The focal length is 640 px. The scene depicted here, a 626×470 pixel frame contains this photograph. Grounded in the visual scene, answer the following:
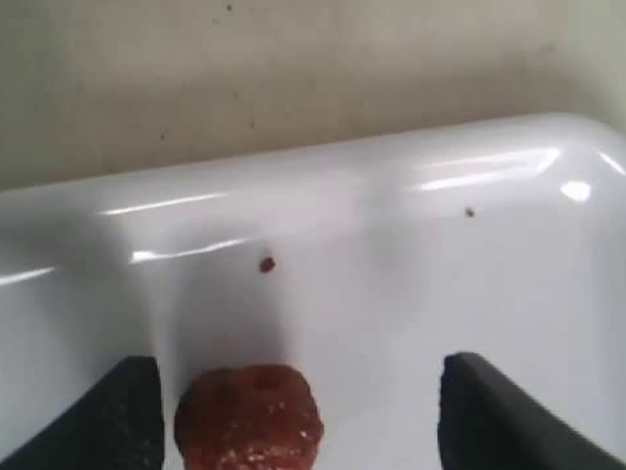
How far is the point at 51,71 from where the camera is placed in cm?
12.1

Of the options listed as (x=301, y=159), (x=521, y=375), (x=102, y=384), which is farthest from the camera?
(x=521, y=375)

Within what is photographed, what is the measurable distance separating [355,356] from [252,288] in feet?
0.090

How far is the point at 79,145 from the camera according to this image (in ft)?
0.402

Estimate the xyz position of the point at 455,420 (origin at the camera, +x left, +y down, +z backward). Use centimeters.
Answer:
(-2.4, 3.1, -11.0)

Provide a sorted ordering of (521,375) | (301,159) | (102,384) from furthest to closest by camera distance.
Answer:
(521,375) → (301,159) → (102,384)

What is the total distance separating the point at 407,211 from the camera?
14.1cm

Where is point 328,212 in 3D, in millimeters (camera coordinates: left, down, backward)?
(-3, -5, -135)

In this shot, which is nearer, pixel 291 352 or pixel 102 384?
pixel 102 384

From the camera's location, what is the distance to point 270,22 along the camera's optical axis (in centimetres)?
13.3

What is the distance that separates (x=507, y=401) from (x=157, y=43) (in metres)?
0.091

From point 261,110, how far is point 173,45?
0.071 feet

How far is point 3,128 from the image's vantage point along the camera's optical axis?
119 mm

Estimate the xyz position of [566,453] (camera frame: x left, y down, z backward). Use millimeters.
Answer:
(-32, 28, -84)

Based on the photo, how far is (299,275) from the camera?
13.5 centimetres

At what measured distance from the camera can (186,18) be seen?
12.8 cm

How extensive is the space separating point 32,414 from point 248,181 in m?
0.060

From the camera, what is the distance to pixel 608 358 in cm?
15.9

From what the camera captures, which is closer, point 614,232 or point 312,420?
point 312,420

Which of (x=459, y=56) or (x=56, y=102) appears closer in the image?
(x=56, y=102)

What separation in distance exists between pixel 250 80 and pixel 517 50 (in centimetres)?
6.4

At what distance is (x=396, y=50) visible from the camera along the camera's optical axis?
0.142m

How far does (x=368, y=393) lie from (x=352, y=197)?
4.3 cm
